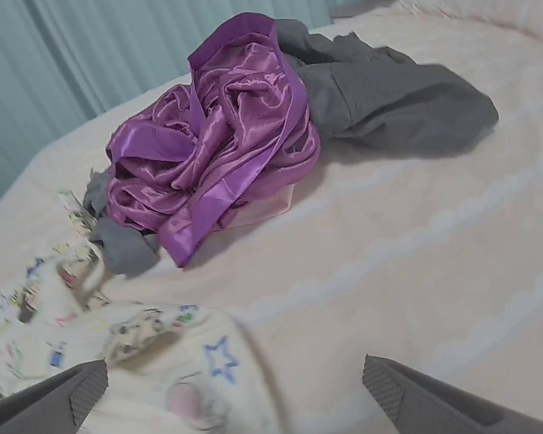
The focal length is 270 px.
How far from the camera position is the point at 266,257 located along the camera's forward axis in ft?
0.664

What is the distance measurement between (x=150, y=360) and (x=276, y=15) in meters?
1.609

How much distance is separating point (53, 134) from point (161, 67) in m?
0.712

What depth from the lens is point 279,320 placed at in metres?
0.162

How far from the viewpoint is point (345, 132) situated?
0.228 meters

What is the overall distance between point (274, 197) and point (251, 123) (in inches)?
2.47

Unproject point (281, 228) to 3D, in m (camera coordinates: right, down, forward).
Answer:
(0.008, 0.009, 0.221)

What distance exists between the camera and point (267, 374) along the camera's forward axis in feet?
0.454

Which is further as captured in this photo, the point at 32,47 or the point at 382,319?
the point at 32,47

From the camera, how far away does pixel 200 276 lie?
7.95 inches

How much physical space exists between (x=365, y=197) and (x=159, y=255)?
0.183 m

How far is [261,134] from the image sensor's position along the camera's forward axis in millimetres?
208

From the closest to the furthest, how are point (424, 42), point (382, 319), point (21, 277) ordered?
point (382, 319), point (21, 277), point (424, 42)

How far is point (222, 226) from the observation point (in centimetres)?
22.7

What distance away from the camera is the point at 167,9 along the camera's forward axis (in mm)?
1071

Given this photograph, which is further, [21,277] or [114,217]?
[21,277]

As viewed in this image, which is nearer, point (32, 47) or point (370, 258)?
point (370, 258)

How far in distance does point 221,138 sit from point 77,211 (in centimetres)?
16.8

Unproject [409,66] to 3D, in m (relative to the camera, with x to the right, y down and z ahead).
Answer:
(0.145, -0.153, 0.252)

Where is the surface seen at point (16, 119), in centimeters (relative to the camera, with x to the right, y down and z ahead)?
(-136.3, -56.2, 105.5)

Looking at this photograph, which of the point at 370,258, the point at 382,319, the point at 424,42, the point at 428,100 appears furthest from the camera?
the point at 424,42

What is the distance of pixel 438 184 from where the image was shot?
210mm

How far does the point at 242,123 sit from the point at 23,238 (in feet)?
1.409
